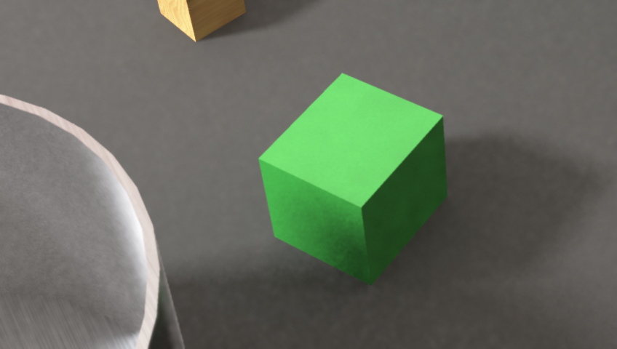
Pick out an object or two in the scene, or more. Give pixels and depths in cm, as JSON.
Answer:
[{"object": "block", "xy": [356, 177], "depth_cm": 42.6}]

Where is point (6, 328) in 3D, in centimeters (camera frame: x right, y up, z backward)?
(-10.0, -5.1, -44.6)

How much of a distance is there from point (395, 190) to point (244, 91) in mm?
105

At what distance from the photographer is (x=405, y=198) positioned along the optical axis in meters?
0.442

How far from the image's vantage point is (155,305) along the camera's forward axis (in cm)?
32.9

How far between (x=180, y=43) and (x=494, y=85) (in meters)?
0.128

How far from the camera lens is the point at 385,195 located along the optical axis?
1.405 feet

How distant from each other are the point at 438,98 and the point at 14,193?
16.7 centimetres

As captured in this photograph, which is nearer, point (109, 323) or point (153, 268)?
point (153, 268)

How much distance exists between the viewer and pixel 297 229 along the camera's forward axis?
17.78 inches

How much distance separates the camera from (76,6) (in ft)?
1.850

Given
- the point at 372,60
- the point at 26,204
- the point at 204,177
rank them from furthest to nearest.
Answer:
the point at 372,60 → the point at 204,177 → the point at 26,204

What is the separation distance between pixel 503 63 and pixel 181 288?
15.3cm

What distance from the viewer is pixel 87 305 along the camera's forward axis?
446mm

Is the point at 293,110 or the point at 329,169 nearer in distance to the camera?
the point at 329,169

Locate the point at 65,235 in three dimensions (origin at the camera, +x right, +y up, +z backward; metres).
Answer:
(-0.076, -0.019, -0.421)

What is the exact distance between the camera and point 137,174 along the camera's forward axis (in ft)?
1.619

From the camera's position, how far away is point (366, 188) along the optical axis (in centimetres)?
42.2
